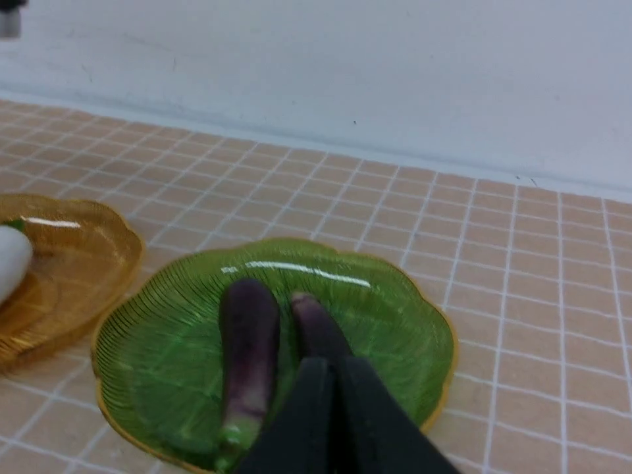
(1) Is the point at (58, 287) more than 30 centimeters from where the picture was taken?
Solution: Yes.
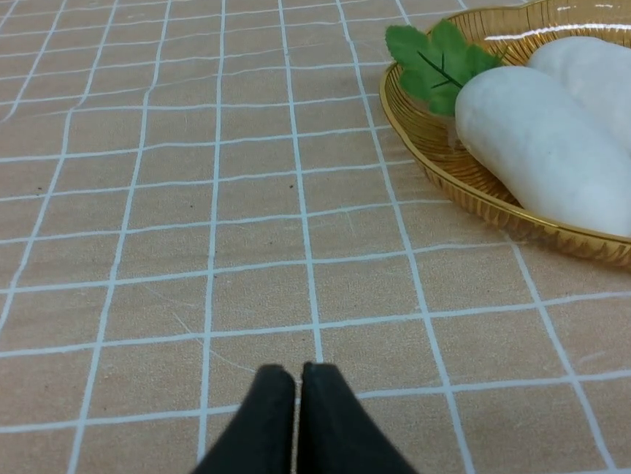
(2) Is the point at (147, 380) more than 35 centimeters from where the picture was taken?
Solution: No.
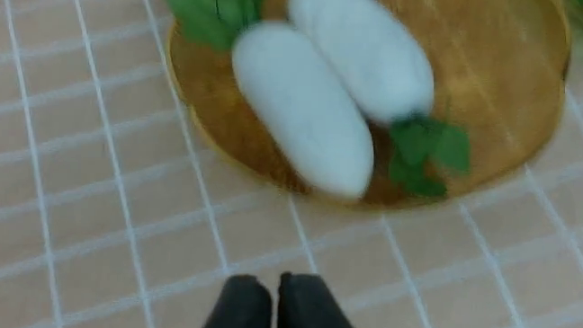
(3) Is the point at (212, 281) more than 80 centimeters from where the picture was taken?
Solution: No.
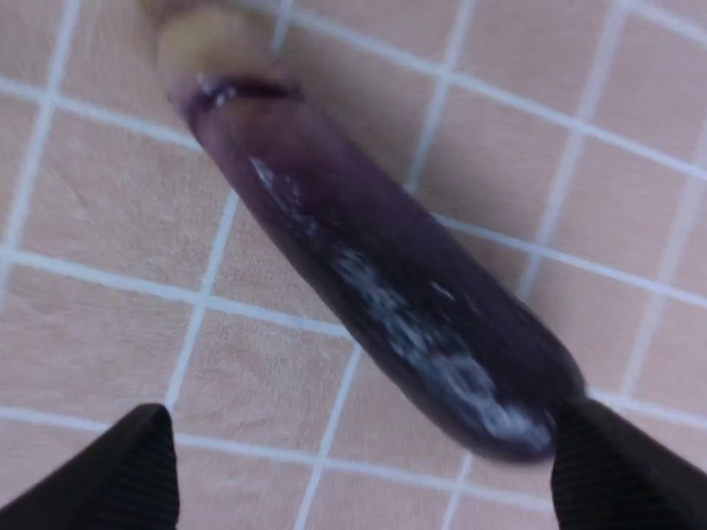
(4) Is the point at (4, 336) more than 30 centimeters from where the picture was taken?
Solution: No.
